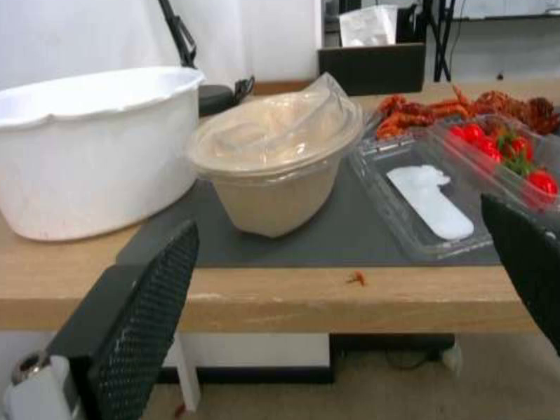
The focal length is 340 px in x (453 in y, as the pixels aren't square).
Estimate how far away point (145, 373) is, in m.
0.083
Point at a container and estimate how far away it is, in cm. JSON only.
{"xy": [271, 153], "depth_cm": 25.5}
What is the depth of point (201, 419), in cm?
109.3
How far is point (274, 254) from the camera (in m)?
0.293
